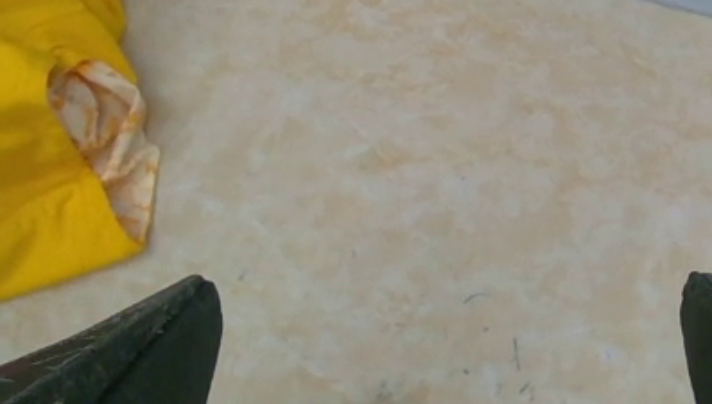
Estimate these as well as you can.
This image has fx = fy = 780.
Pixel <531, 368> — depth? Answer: About 0.558 meters.
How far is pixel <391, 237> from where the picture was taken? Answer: Roughly 0.633 meters from the viewpoint.
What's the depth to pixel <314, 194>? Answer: Roughly 0.669 meters from the viewpoint.
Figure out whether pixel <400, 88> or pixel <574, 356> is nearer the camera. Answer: Should be pixel <574, 356>.
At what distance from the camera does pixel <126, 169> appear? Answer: Close to 0.704 meters.
